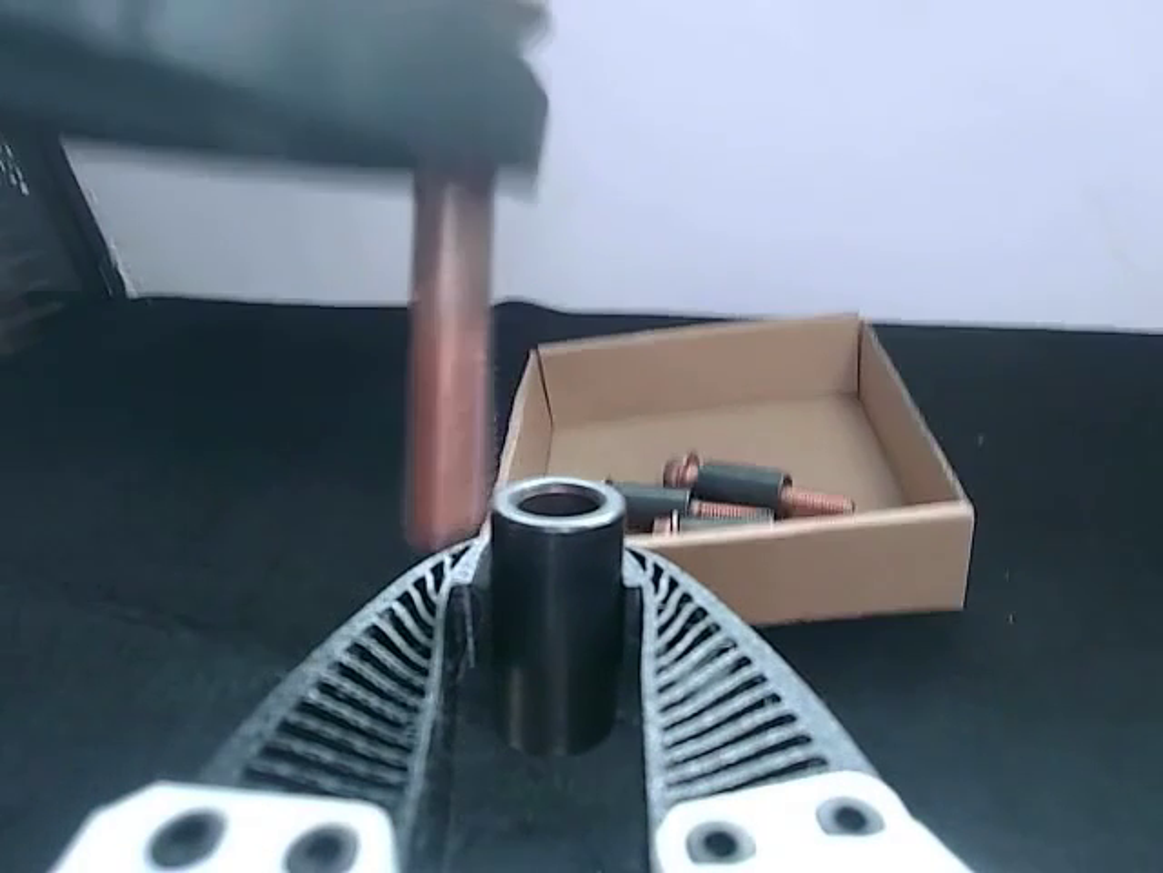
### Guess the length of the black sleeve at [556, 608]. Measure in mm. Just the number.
41

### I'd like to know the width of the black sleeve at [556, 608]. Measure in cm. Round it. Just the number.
2

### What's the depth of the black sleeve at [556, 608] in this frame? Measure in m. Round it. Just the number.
0.11

